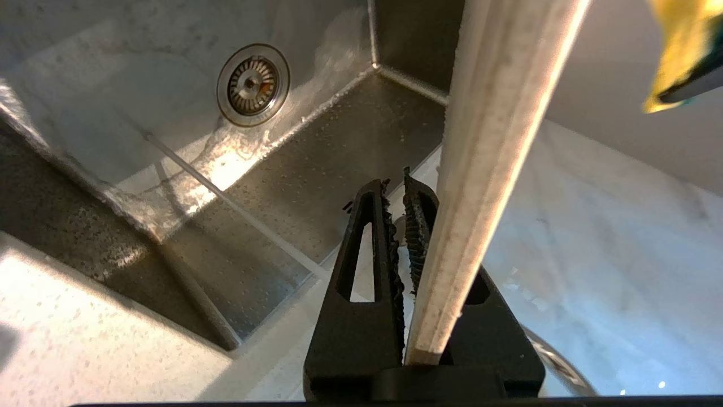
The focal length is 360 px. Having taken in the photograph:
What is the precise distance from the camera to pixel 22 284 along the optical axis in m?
0.19

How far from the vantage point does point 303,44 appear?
1.706 ft

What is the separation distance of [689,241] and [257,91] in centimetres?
68.1

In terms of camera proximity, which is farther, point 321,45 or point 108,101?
point 321,45

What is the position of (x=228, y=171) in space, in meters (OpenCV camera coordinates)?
(-0.193, -0.049, 0.531)

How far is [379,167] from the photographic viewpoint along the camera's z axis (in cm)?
55.1

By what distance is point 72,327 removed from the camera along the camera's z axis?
0.749 feet

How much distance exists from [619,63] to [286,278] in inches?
24.01

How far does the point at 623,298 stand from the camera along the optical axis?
514 millimetres

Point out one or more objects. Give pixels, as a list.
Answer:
- board (497, 130)

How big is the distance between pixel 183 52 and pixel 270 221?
9.16 inches

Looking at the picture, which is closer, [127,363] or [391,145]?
[127,363]

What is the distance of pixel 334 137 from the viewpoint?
23.08 inches

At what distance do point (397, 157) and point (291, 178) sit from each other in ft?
0.54

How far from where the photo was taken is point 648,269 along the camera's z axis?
0.53m

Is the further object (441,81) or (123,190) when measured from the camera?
(441,81)

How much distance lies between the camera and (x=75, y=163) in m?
0.37

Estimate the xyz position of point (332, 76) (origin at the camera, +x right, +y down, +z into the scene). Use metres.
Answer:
(-0.046, -0.210, 0.597)
